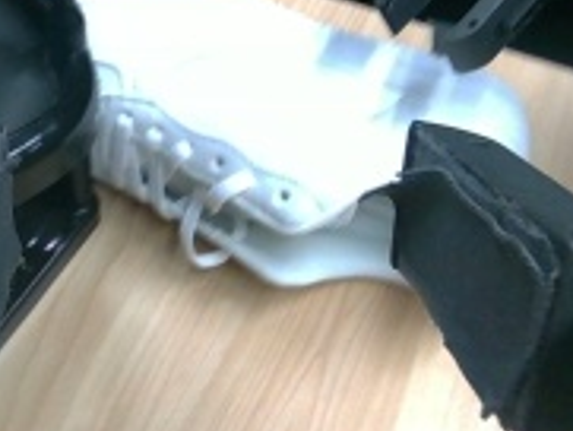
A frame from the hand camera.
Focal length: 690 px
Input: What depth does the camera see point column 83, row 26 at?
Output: Approx. 10.1 in
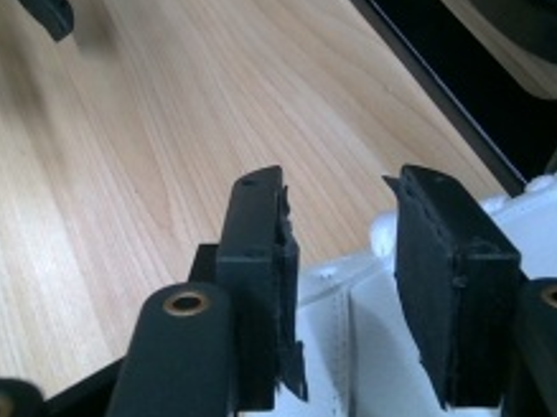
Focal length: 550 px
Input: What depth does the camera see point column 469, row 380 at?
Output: Approx. 3.1 in
